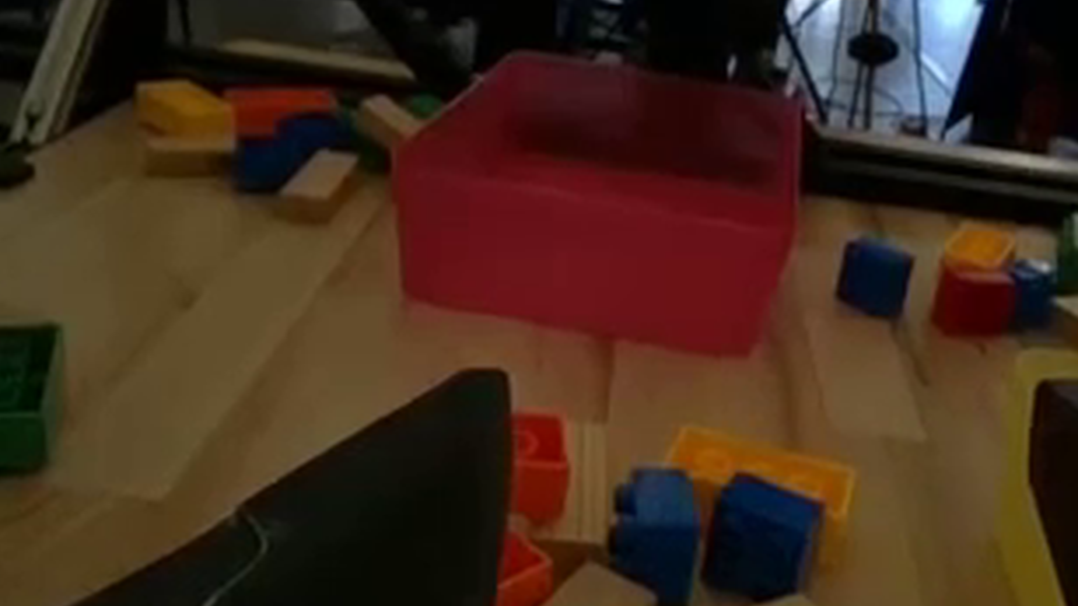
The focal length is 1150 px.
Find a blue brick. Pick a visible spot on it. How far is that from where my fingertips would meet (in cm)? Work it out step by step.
Where the fingertips would meet: pixel (789, 418), depth: about 10.9 cm
Blue brick: pixel (659, 527), depth: about 34.5 cm
Forward = object depth - fingertip depth = 34.5 - 10.9 = 23.6 cm
Right of the fingertips: about -1.6 cm
Down from the fingertips: about 7.3 cm
Distance = sqrt(forward^2 + right^2 + down^2) = sqrt(23.6^2 + (-1.6)^2 + 7.3^2) = 24.8 cm
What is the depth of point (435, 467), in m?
0.085
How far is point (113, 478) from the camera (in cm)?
37.6
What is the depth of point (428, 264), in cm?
51.2
